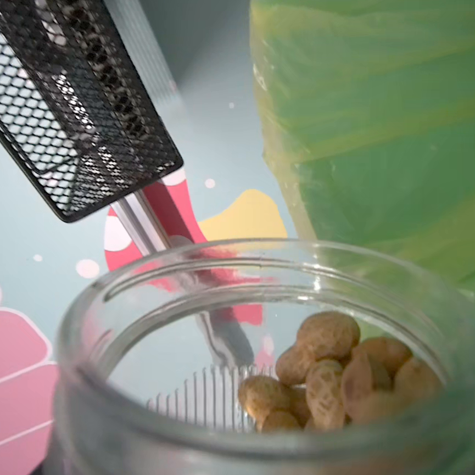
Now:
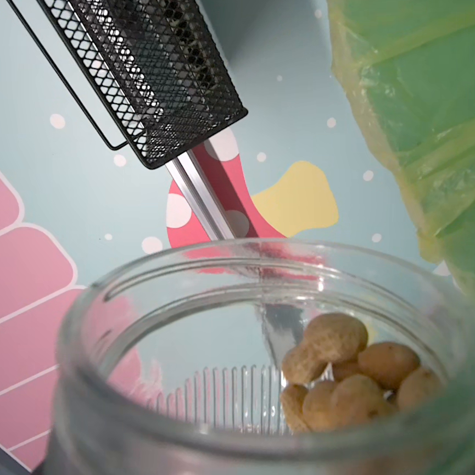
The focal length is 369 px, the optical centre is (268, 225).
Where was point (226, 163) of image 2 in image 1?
[172, 188]
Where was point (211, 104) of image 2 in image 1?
[141, 155]
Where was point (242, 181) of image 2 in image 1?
[189, 206]
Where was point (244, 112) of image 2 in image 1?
[180, 163]
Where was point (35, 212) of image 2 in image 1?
out of view
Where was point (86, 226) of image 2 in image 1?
[12, 246]
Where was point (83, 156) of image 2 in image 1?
[8, 172]
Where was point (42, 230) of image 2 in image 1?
out of view
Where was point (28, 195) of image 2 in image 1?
out of view
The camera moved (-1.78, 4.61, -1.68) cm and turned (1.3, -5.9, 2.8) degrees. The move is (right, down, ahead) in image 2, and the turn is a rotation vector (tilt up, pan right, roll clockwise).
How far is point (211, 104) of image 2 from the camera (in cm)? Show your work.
Same point in image 1: (141, 155)
Lens distortion: small, but non-square pixels can throw off triangulation
Depth ≈ 26.2 cm
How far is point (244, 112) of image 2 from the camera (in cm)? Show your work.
Same point in image 1: (180, 163)
Lens distortion: small, but non-square pixels can throw off triangulation
Depth ≈ 27.0 cm
